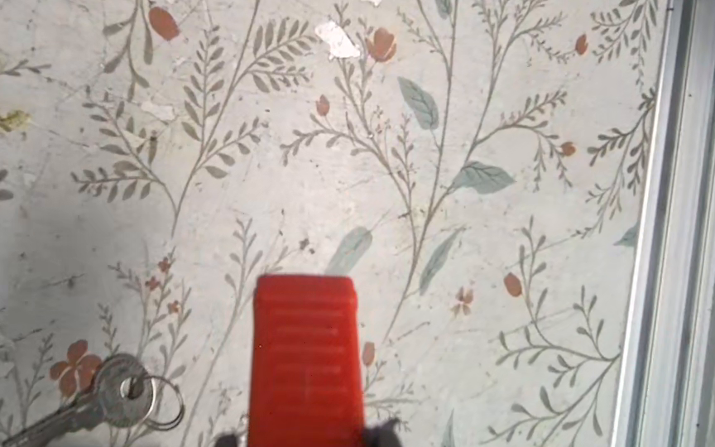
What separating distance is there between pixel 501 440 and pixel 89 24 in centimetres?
21.7

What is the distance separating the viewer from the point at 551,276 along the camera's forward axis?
0.256 m

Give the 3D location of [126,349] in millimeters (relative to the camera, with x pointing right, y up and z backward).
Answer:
(-73, -36, -173)

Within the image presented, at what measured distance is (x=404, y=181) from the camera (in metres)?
0.215

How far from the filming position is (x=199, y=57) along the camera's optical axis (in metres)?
0.173

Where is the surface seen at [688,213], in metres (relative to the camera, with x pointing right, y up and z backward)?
(0.161, 0.007, -0.296)

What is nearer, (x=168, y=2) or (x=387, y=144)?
(x=168, y=2)

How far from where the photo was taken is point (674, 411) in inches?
11.90

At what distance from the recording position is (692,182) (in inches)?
11.64

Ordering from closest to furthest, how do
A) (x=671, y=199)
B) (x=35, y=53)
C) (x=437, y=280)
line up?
(x=35, y=53) < (x=437, y=280) < (x=671, y=199)

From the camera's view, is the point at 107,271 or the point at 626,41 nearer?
the point at 107,271

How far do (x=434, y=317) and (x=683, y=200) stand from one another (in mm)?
153

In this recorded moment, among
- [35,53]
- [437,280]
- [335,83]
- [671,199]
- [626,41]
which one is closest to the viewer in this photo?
[35,53]

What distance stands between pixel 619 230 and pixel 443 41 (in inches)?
4.83

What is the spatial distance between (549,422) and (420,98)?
0.472 ft

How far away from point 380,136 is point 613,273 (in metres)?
0.136

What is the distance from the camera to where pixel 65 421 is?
0.166 metres

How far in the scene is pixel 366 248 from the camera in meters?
0.210

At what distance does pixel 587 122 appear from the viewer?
0.258 m

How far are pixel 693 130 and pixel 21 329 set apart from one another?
1.000 ft

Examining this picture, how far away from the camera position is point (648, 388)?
292 mm

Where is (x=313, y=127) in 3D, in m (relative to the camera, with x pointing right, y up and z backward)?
(-0.016, 0.032, -0.195)
